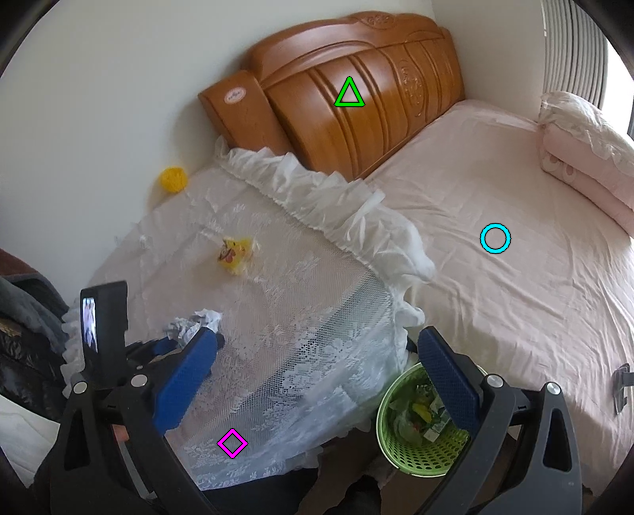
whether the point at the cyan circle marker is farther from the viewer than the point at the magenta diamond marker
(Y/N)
Y

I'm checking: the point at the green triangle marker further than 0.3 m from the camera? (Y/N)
Y

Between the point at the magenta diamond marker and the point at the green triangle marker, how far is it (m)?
approx. 0.882 m

